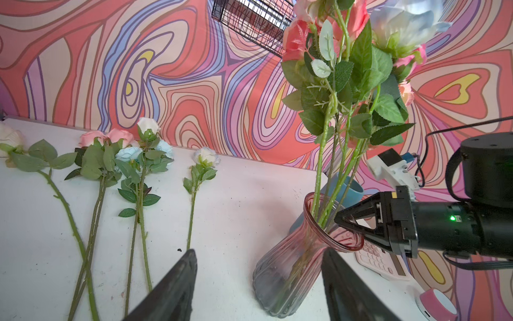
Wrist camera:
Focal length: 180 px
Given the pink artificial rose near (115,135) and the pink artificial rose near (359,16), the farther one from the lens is the pink artificial rose near (115,135).
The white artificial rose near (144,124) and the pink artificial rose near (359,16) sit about 504mm from each other.
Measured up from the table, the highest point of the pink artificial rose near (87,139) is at 47mm.
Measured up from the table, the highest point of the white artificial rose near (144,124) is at 97mm.
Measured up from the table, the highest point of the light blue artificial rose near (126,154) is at 60mm.
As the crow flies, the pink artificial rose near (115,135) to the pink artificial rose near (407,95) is 644mm.
